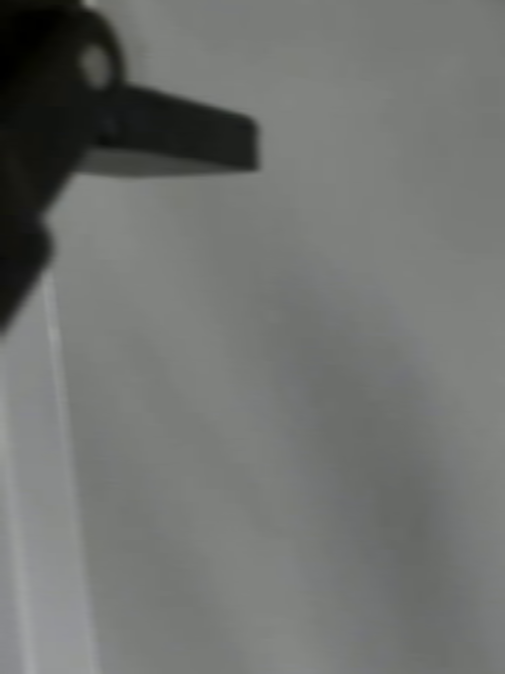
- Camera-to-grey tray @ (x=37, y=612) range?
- About 32.2 centimetres
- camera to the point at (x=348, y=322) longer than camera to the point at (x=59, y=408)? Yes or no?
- No
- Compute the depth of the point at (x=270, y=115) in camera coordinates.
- About 29.8 centimetres
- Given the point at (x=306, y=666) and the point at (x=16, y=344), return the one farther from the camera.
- The point at (x=16, y=344)
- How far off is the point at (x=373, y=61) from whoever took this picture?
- About 28.2 centimetres
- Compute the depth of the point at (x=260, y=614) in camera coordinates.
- About 29.5 centimetres
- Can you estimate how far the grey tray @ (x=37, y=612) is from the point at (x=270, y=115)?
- About 14.6 centimetres
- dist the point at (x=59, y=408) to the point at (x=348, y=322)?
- About 9.4 centimetres
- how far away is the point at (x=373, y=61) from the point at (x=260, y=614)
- About 14.0 centimetres
